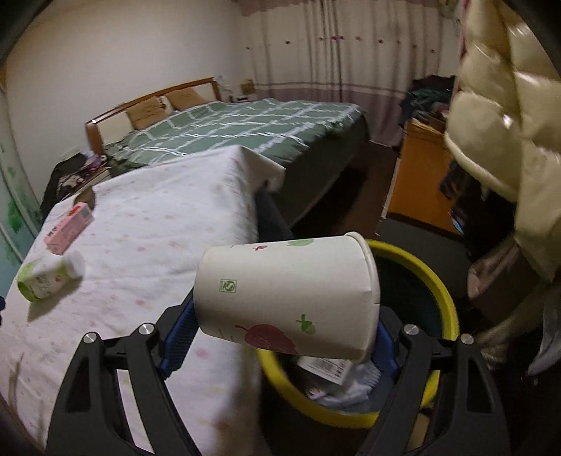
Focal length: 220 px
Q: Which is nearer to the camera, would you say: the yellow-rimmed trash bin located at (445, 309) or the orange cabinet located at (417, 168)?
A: The closer one is the yellow-rimmed trash bin.
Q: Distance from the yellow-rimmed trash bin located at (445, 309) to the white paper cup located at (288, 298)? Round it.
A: Estimated: 23 centimeters.
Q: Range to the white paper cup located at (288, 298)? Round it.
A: 9 centimeters.
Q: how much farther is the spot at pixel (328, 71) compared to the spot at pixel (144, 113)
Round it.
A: Around 44 centimeters, I think.
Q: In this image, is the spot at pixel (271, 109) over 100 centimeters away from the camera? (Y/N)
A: Y
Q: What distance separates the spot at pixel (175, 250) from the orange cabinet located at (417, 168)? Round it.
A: About 89 centimeters apart.
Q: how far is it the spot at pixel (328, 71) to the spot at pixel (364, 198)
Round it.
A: They're about 197 centimeters apart.
